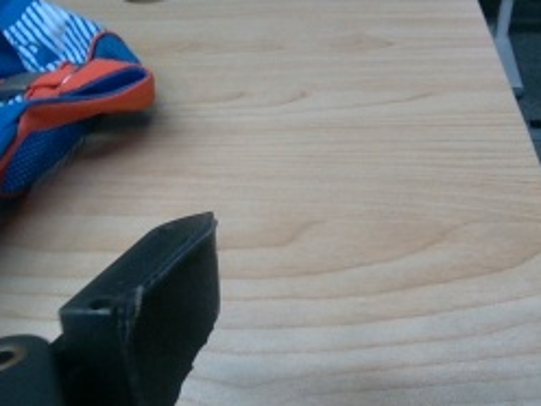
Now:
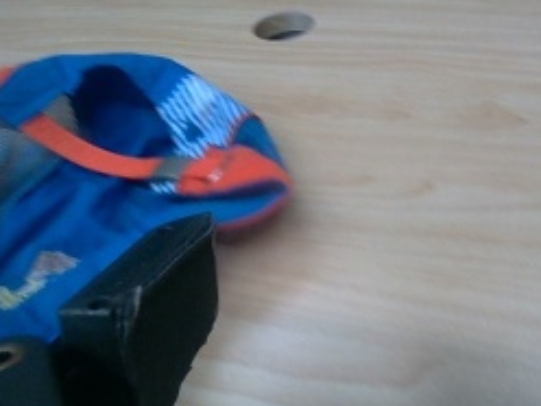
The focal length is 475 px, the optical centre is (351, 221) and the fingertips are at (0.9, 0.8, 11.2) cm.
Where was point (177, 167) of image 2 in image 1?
[24, 79]
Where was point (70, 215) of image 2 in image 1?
out of view
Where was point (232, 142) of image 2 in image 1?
[89, 59]
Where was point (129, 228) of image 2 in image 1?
out of view
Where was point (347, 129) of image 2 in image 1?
[221, 61]
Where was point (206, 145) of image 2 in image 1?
[59, 63]
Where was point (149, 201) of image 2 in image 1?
out of view
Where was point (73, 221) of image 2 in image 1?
out of view
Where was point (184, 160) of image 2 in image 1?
[33, 75]
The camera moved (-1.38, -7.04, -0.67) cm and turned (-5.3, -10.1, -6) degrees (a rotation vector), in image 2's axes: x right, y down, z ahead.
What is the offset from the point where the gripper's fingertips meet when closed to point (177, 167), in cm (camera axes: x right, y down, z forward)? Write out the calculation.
In image 1: (24, 79)
Lens distortion: small
Without the rotation = (24, 79) rotated by (5.3, 10.1, 6) degrees = (144, 18)
Parallax in y = 18 - 167 = -149 px
Pixels from centre = 18 - 221 = -203 px
Depth = (focal length * move down - pixels from centre * move ahead) / parallax = (475 * (-7.04) - (-203) * (-0.67)) / (-149) = (-3344 - 136.01) / (-149) = -3480.01 / (-149) = 23.4 cm
Right of the camera = (x - centre x) * depth / focal length = (177 - 351) * 23.4 / 475 = -8.6 cm
Down from the camera = (y - centre y) * depth / focal length = (167 - 221) * 23.4 / 475 = -2.7 cm
From the fingertips = (right, down, depth) - fingertips = (-8.6, -2.7, 23.4) - (0.9, 0.8, 11.2) = (-9.5, -3.5, 12.2) cm
Between the fingers? no
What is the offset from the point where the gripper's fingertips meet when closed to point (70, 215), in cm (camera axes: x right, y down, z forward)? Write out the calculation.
In image 1: out of view, so can't triangulate
Estimated depth ~ 23.7 cm
Right of the camera = (x - centre x) * depth / focal length = (70 - 351) * 23.7 / 475 = -14.0 cm
Down from the camera = (y - centre y) * depth / focal length = (215 - 221) * 23.7 / 475 = -0.3 cm
From the fingertips = (right, down, depth) - fingertips = (-14.0, -0.3, 23.7) - (0.9, 0.8, 11.2) = (-14.9, -1.1, 12.5) cm
Between the fingers? no
